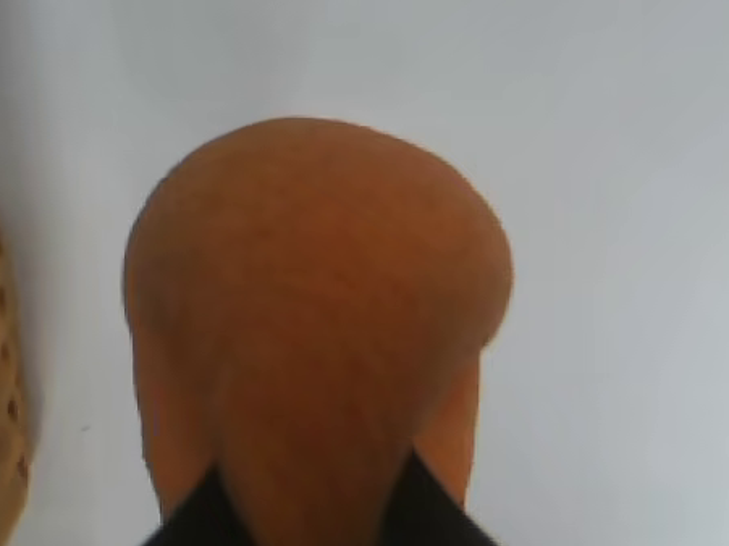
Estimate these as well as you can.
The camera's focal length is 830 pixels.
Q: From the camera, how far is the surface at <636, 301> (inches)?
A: 11.0
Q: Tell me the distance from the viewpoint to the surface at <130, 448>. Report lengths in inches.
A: 12.1
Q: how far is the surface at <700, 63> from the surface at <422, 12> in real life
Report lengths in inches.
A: 3.4
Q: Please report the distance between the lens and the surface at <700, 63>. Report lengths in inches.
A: 10.4
